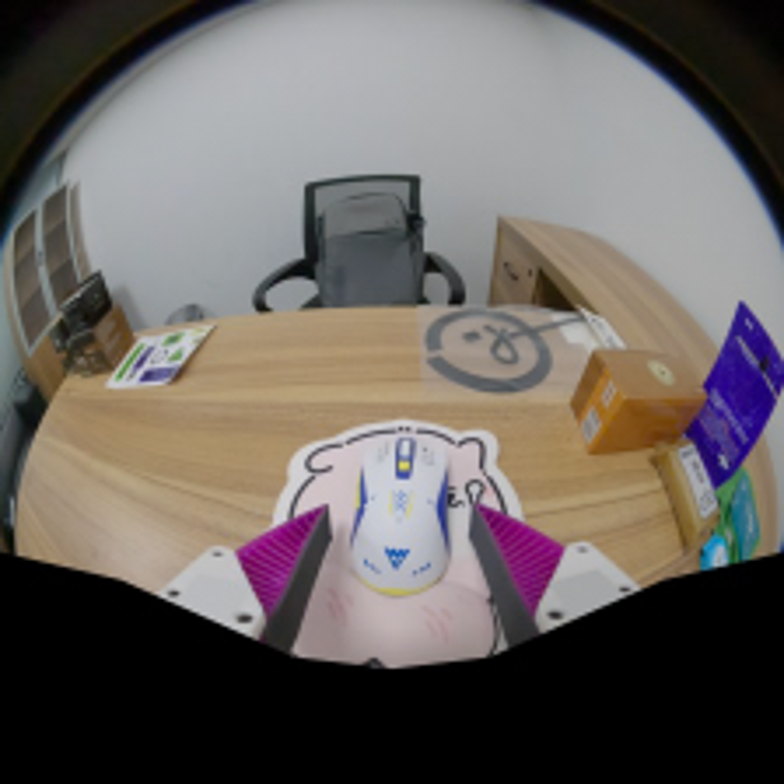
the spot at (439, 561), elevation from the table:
22 mm
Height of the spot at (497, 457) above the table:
0 mm
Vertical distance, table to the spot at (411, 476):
44 mm
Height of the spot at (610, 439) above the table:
22 mm
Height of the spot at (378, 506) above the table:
43 mm
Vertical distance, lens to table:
219 mm
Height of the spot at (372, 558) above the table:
31 mm
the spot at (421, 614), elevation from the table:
16 mm
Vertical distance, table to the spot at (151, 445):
0 mm
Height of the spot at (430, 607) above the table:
15 mm
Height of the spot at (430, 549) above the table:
32 mm
